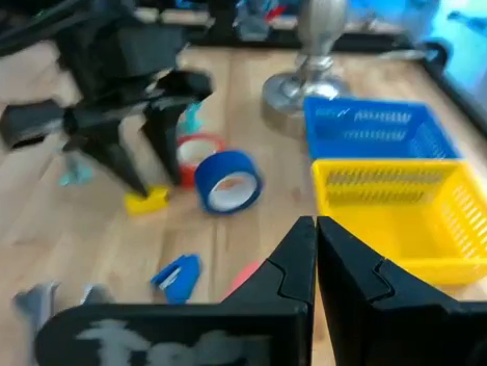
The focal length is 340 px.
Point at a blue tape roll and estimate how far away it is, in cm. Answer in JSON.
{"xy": [227, 180], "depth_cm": 31.1}
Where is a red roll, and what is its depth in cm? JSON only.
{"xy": [198, 146], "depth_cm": 37.1}
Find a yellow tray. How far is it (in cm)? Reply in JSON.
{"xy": [410, 204], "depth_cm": 35.4}
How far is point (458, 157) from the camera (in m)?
0.34
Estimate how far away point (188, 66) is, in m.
0.55
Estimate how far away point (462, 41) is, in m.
3.37
